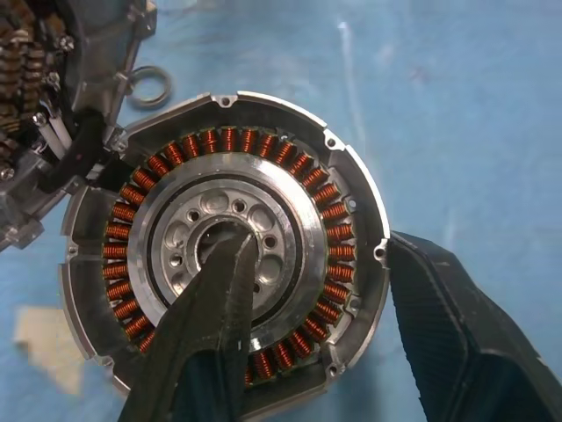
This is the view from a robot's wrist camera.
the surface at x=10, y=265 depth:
13 cm
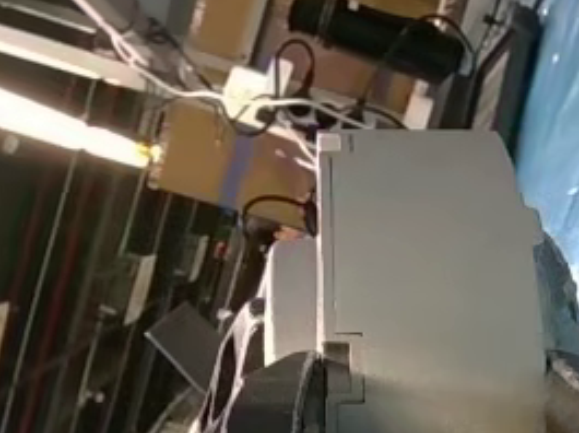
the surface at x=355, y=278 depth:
10 cm
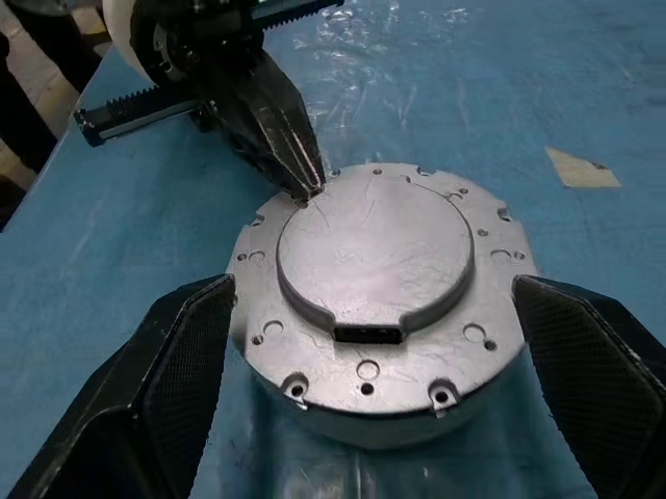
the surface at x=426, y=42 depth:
29 cm
